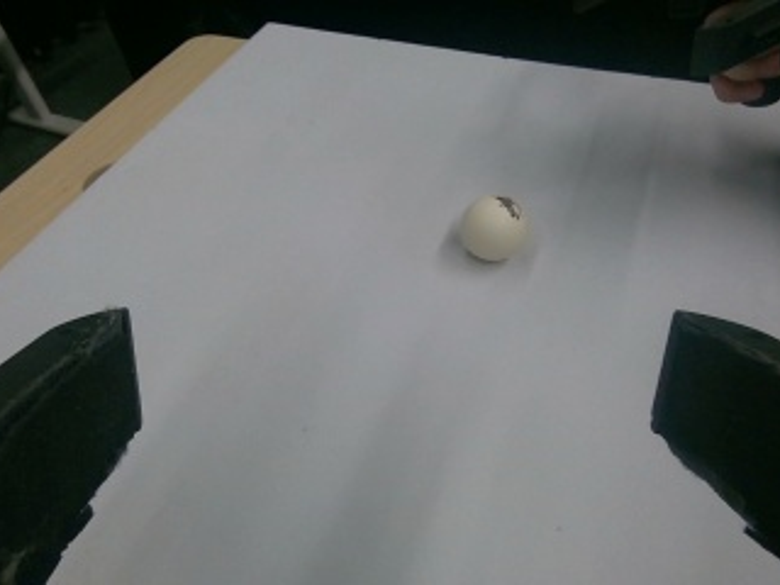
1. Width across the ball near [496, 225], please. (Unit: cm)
About 4.2 centimeters
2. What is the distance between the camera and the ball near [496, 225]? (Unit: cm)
About 30.5 centimeters
